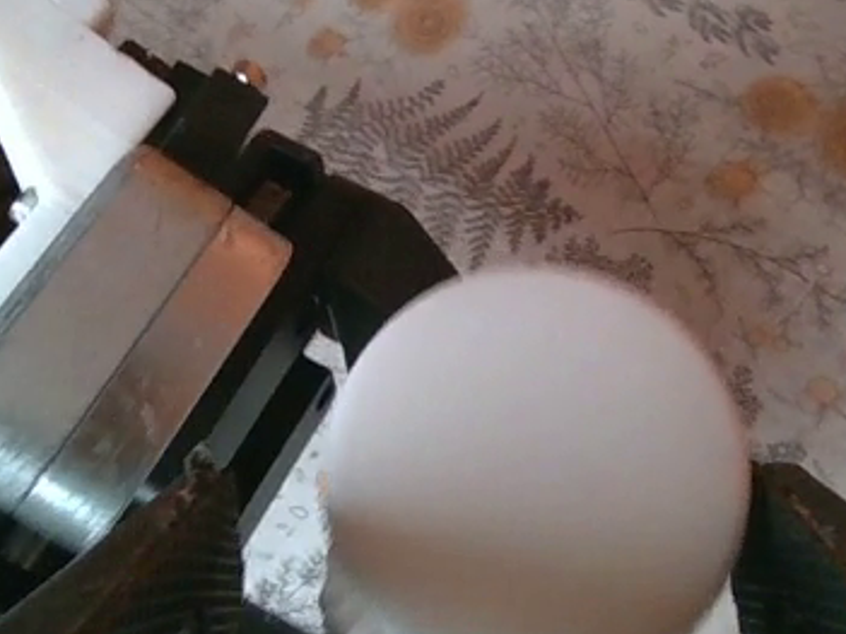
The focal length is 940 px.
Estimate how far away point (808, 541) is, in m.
0.074
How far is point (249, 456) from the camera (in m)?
0.190
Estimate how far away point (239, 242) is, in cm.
10.9
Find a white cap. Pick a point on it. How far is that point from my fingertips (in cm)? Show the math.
Where the fingertips would meet: pixel (486, 516), depth ≈ 9.6 cm
White cap: pixel (536, 495), depth ≈ 8.1 cm
Ahead = object depth - fingertip depth = 8.1 - 9.6 = -1.5 cm
Right of the fingertips ≈ 0.4 cm
Down from the fingertips ≈ -0.7 cm
Distance = √(ahead² + right² + down²) = √((-1.5)² + 0.4² + (-0.7)²) = 1.7 cm
